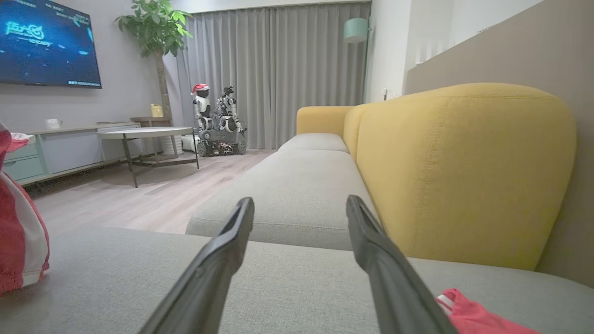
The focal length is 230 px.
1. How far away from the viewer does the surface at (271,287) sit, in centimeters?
31.6 centimeters.
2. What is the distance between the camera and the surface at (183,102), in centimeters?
382.0 centimeters.
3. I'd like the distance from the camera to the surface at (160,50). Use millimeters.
2970 millimeters.
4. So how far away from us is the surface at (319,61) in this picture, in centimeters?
340.7 centimeters.
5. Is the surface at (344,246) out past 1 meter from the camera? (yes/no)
No.
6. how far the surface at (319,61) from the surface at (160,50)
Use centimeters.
218.6 centimeters.
